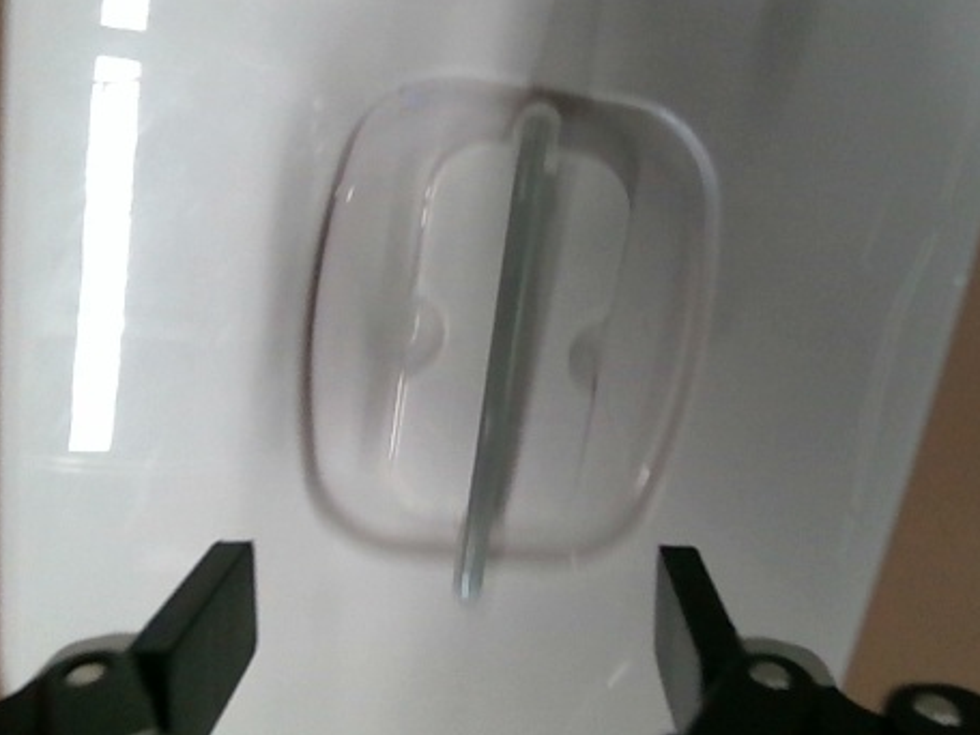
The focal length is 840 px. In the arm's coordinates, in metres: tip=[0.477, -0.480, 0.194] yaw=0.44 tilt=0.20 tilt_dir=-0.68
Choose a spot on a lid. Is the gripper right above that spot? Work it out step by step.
Lid: pixel (439, 271)
Going straight down, the gripper lands at: (449, 414)
Offset right in the picture: about -0.001 m
Offset up in the picture: about 0.042 m
Picture right, in the arm's axes = (cos(yaw), sin(yaw)) = (cos(0.44), sin(0.44)) = (0.905, 0.426)
Picture up, in the arm's axes = (-sin(yaw), cos(yaw)) = (-0.426, 0.905)
Move = offset right * picture right + offset up * picture up = -0.001 * (0.905, 0.426) + 0.042 * (-0.426, 0.905) = (-0.019, 0.038) m
New position = tip + move = (0.477, -0.480) + (-0.019, 0.038) = (0.458, -0.442) m
Distance to move = sqrt((-0.019)^2 + 0.038^2) = 0.042 m
Lined up (within 0.02 m)? 0.042 >= 0.02, so no
